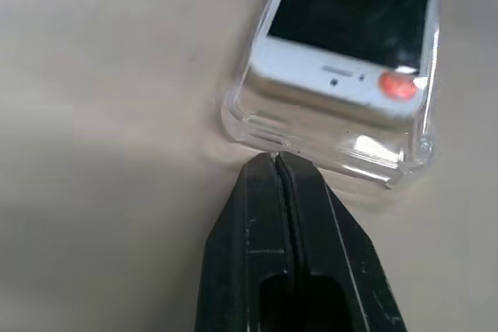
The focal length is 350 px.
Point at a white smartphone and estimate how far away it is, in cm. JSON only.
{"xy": [346, 34], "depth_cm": 11.7}
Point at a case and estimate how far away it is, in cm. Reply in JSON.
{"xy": [350, 145], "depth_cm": 10.5}
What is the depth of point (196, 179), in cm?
10.2
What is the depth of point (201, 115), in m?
0.112
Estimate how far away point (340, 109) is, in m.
0.108
